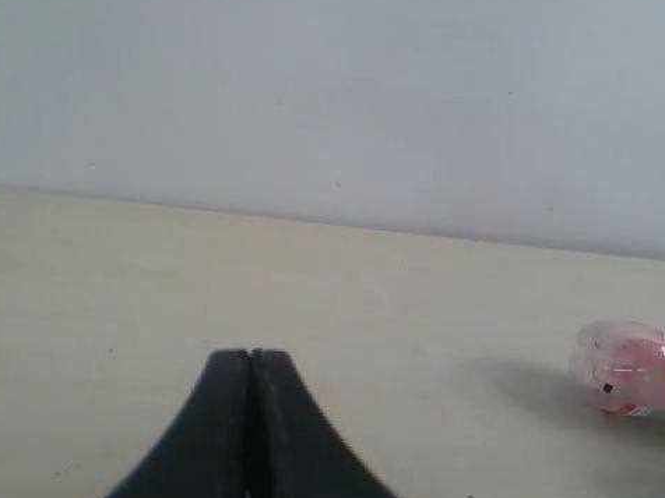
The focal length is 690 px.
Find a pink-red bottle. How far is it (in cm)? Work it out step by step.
Pixel: (636, 368)
Edges: (633, 321), (633, 416)
Apparent size = 416 − 321 = 95 px
True size ≈ 6.7 cm
Depth = focal length × true size / apparent size = 690 × 6.7 / 95 = 48.7 cm
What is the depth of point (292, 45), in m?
0.641
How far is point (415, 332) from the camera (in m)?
0.562
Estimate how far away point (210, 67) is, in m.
0.641
